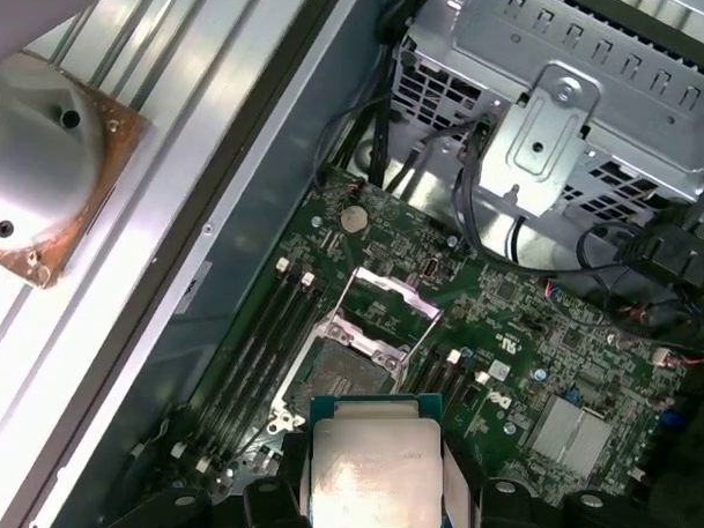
- Does the cpu cover at (388, 304) appear deeper in the image than the spot at pixel (288, 30)? Return a boolean.
- True
- Distance, the cpu cover at (388, 304) to the spot at pixel (346, 161)? Roughly is fine. Reply in plain English.
- The actual distance between the cpu cover at (388, 304) and the spot at pixel (346, 161) is close to 116 millimeters.
- So how far away from us is the spot at pixel (346, 161) in this picture? Roughly is fine. Reply in plain English.
- Seen from the camera, the spot at pixel (346, 161) lies at a depth of 357 millimeters.
- Depth reading at the spot at pixel (356, 62)? Roughly is fine. Reply in plain English.
- The distance from the camera to the spot at pixel (356, 62) is 291 millimeters.
- I'm trying to figure out if the spot at pixel (54, 495) or the spot at pixel (423, 343) is closer to the camera. Which? Reply in plain English.
- Depth-wise, of the spot at pixel (54, 495) and the spot at pixel (423, 343), the nearer is the spot at pixel (54, 495).
